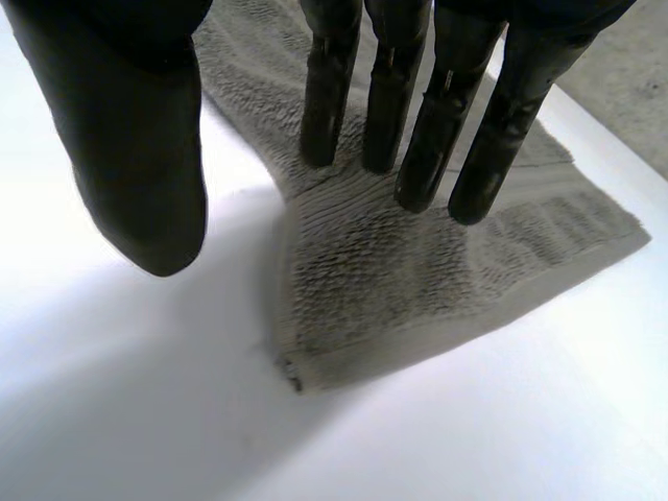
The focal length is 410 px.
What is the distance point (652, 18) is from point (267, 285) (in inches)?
27.56

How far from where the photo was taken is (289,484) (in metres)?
0.14

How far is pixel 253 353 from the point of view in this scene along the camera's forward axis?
0.515 feet

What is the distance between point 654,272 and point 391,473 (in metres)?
0.33

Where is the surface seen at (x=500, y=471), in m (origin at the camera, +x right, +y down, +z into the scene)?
(0.070, 0.093, 0.168)

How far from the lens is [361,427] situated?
0.16 metres

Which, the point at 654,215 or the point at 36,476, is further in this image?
the point at 654,215

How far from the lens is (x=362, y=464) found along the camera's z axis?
0.15m

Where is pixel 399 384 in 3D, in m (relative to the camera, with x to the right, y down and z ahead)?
(0.029, 0.058, 0.172)

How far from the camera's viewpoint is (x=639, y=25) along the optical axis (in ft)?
1.90

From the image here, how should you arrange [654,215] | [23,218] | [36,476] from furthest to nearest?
[654,215] > [23,218] > [36,476]

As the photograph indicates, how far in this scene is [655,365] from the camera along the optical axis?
0.852ft

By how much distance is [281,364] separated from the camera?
0.16m

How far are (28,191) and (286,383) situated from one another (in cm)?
12.6

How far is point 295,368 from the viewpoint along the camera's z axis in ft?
0.52

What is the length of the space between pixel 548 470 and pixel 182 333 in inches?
6.53

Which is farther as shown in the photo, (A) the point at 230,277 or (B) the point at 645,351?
(B) the point at 645,351

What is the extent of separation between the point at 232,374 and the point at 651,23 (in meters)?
0.73

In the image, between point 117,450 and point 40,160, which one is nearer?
point 117,450

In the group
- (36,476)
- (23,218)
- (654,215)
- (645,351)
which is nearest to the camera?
(36,476)

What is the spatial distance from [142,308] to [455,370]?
13.6 centimetres

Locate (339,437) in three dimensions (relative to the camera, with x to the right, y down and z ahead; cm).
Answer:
(0.3, 7.1, 15.2)

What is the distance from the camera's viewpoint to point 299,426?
0.15 metres
